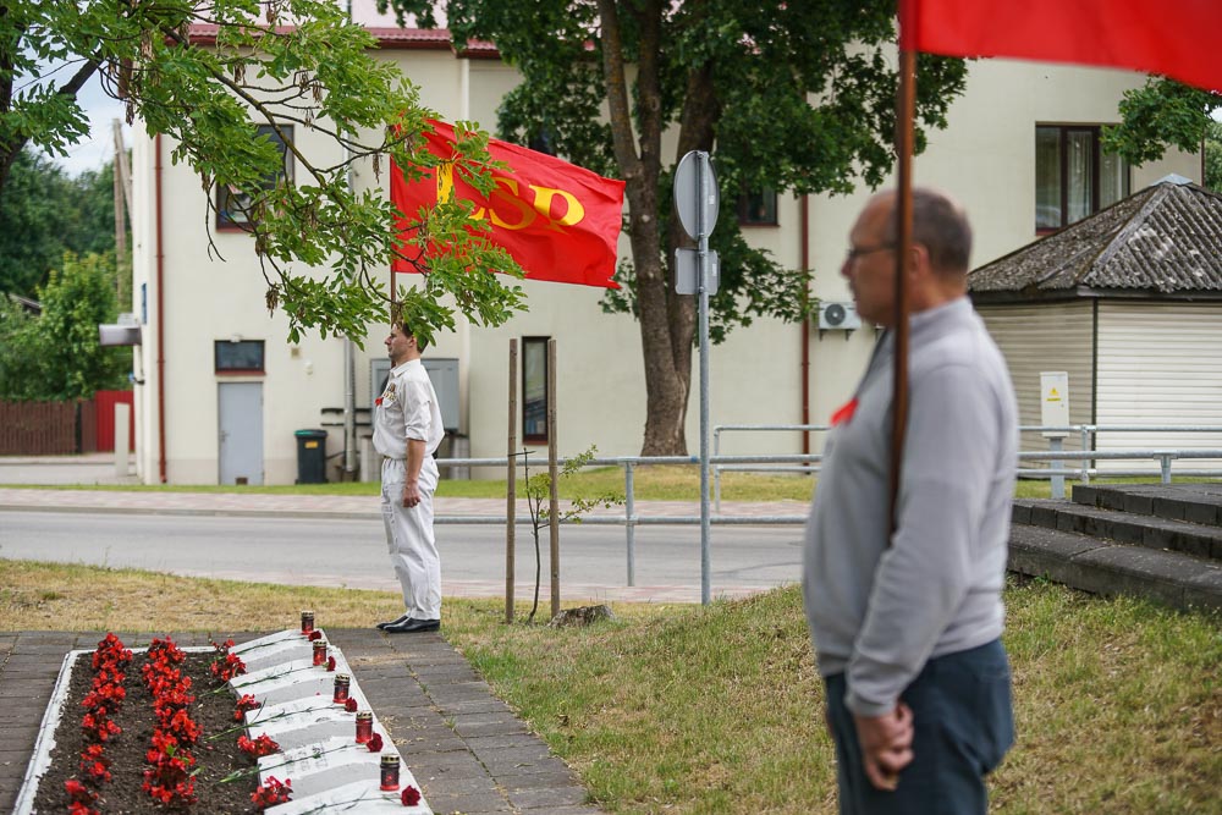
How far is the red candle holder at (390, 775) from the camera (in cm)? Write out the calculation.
Opposite edges: (390, 753), (390, 792)
Physical size ≈ 13.8 cm
Size in pixels = 792 - 753 = 39 px
Focal length ≈ 1480 px
Depth = focal length × physical size / size in pixels = 1480 × 13.8 / 39 = 523.7 cm
